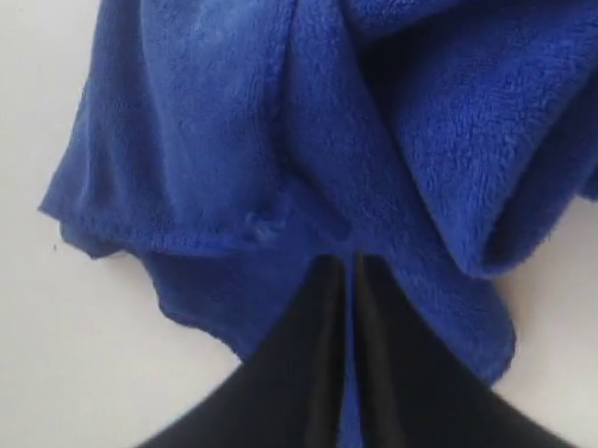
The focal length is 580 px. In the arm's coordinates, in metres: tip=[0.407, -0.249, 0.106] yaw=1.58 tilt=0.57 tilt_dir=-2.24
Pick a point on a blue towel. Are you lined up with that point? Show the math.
Blue towel: at (392, 69)
Where the gripper would land: (421, 254)
Gap right in the image: about -0.007 m
Gap up in the image: about 0.051 m
Image right, in the arm's axes = (cos(yaw), sin(yaw)) = (cos(1.58), sin(1.58)) = (-0.009, 1.000)
Image up, in the arm's axes = (-sin(yaw), cos(yaw)) = (-1.000, -0.009)
Move = gap right * image right + gap up * image up = -0.007 * (-0.009, 1.000) + 0.051 * (-1.000, -0.009) = (-0.051, -0.007) m
Goal = tip + move = (0.407, -0.249) + (-0.051, -0.007) = (0.356, -0.256) m
Distance to move = sqrt((-0.051)^2 + (-0.007)^2) = 0.051 m
Lined up (within 0.02 m)? 0.051 >= 0.02, so no
